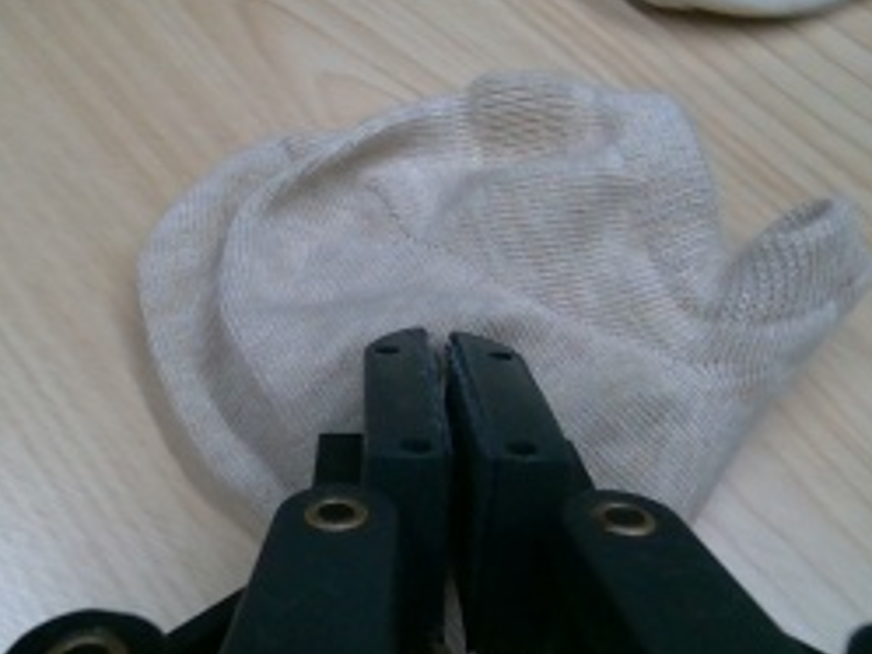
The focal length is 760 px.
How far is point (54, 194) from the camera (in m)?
0.14
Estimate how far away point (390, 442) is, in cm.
8.0
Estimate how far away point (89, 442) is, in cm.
11.3
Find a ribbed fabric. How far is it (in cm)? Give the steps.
Pixel: (502, 215)
Edge pixels: (141, 293), (859, 293)
Apparent size = 859 - 141 = 718 px
Physical size ~ 11.4 cm
Distance from the camera = focal length * physical size / apparent size = 760 * 11.4 / 718 = 12.1 cm
